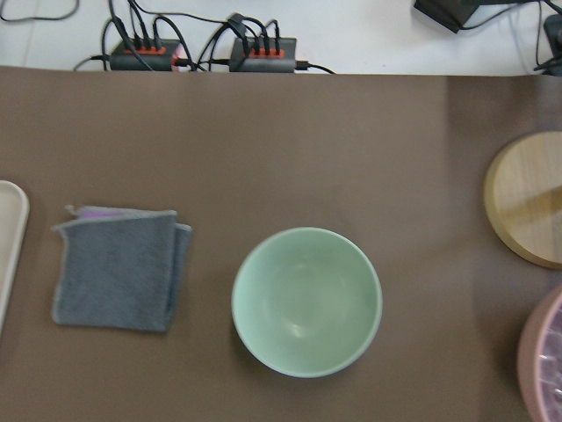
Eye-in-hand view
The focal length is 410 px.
Measured from the camera, the surface at (120, 140) is 0.500 metres away.
Seen from the camera, the surface at (306, 135) lies at a depth of 0.482 metres.
The Euclidean distance from the surface at (110, 127) to the surface at (276, 178) measures 0.220 metres.
The distance from the camera to the surface at (276, 178) is 0.472 metres.
The distance from the camera to the surface at (212, 153) is 0.486 metres.
The distance between the lens and the surface at (536, 161) is 0.454 metres.
The picture puts the surface at (97, 341) at a depth of 0.441 metres.
Straight-line distance, the surface at (120, 140) to the surface at (536, 161): 0.486 metres.
